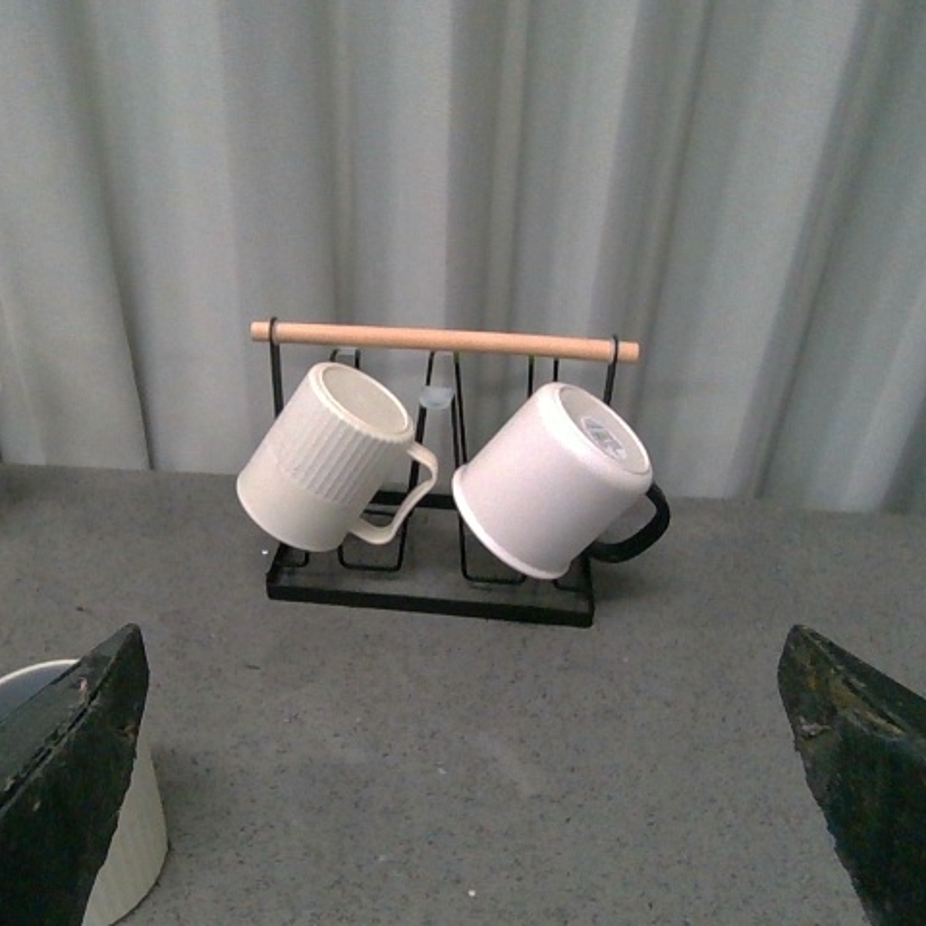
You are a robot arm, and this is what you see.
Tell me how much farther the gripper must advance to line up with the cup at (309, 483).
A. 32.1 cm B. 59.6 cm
A

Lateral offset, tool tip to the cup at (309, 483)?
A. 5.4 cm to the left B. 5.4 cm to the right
A

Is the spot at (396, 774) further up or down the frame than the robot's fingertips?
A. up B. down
B

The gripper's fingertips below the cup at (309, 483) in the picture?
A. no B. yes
B

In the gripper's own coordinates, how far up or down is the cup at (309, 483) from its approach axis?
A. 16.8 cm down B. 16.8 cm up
A

